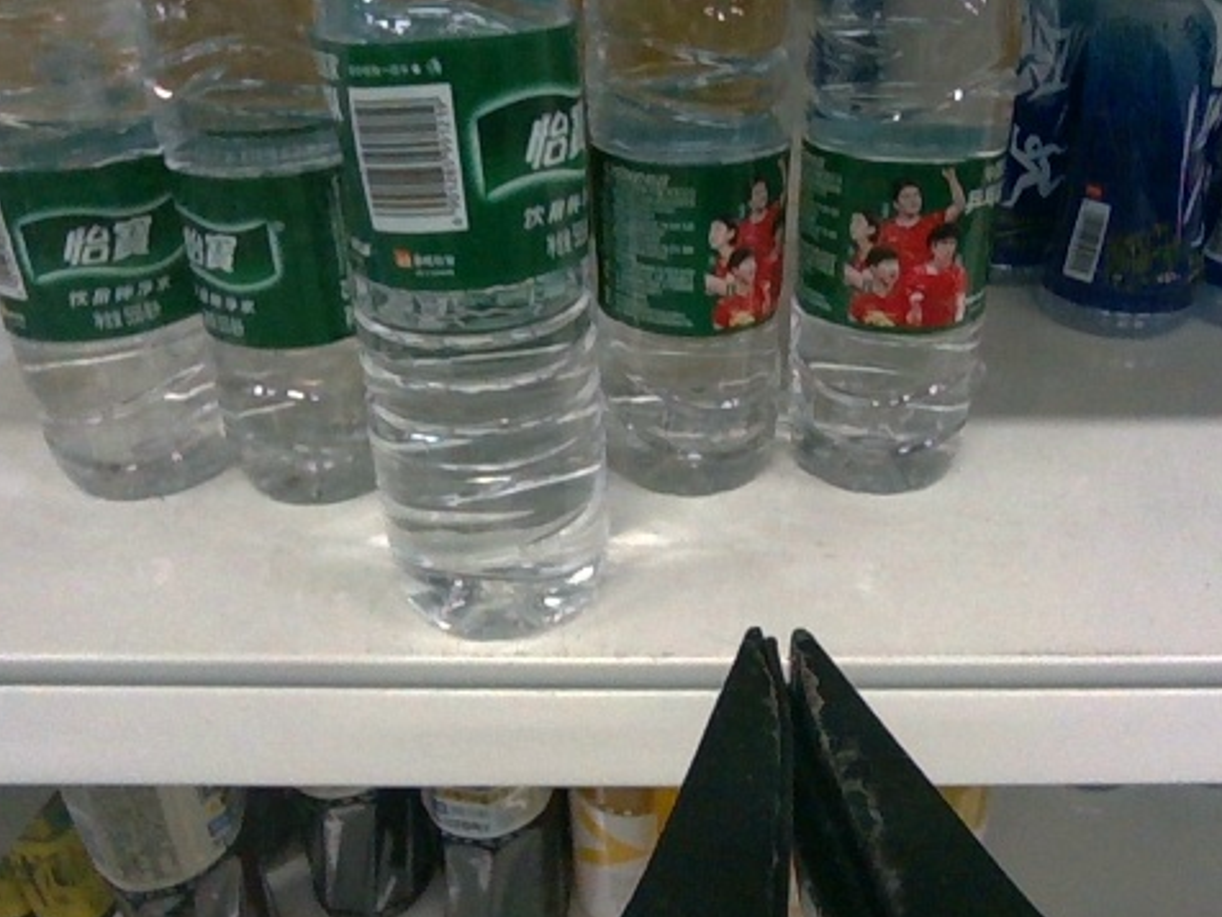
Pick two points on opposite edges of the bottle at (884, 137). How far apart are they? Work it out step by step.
Actual span ≈ 5.8 cm
Opposite edges: (806, 128), (1002, 151)
Span in pixels = sqrt((1002 - 806)^2 + (151 - 128)^2) = 197 px
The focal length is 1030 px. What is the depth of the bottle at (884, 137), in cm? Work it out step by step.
Distance = focal length * actual span / span in pixels = 1030 * 5.8 / 197 = 30.3 cm
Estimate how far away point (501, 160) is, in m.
0.219
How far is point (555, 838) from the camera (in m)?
0.495
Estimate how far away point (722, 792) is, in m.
0.076
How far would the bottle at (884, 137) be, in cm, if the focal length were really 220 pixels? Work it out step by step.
Distance = focal length * actual span / span in pixels = 220 * 5.8 / 197 = 6.5 cm
